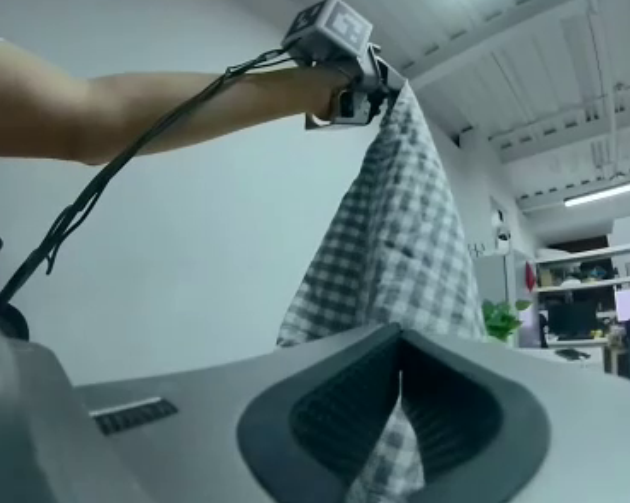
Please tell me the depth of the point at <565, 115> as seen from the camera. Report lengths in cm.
135.6 centimetres.
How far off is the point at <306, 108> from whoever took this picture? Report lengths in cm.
27.8 centimetres.
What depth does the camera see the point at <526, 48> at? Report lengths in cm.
99.3 centimetres.
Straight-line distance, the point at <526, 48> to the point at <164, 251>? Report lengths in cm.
232.6 centimetres.
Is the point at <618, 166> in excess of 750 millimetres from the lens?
Yes.
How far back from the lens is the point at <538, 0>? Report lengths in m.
0.631 metres.
